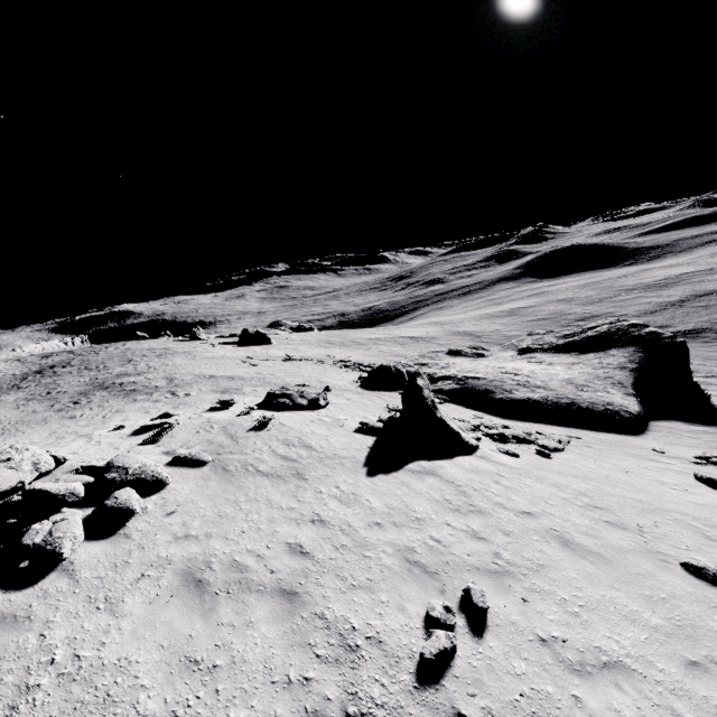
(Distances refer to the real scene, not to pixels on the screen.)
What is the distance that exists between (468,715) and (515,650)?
147 cm

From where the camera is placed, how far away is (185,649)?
213 inches

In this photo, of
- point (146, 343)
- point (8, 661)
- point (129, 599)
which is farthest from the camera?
point (146, 343)

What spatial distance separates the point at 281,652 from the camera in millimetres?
5535

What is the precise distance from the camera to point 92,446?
12.3 meters

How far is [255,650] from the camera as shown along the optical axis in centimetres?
553

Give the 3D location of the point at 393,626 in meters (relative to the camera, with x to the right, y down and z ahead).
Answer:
(0.61, 4.62, 6.18)

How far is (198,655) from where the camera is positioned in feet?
17.5

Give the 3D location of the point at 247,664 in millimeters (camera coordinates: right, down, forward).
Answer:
(-1651, 4537, 5309)

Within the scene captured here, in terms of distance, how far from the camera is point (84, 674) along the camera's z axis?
4898mm

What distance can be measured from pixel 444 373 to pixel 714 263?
84798 mm

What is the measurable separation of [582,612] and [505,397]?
1852 centimetres

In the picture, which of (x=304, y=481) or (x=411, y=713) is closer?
(x=411, y=713)

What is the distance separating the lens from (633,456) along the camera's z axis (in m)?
16.3

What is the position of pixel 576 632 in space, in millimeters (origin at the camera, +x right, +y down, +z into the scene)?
(3870, 4865, 6367)

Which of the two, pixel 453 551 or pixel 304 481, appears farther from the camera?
pixel 304 481

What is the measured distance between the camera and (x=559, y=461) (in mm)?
14633

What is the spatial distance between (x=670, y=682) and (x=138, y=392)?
29.6 m

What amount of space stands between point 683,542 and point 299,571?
32.3ft

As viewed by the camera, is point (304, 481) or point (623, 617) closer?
point (623, 617)

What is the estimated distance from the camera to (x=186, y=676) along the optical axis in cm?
507

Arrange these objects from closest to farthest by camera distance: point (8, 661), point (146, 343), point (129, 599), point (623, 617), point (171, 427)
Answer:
point (8, 661) < point (129, 599) < point (623, 617) < point (171, 427) < point (146, 343)

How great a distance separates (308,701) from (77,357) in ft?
211
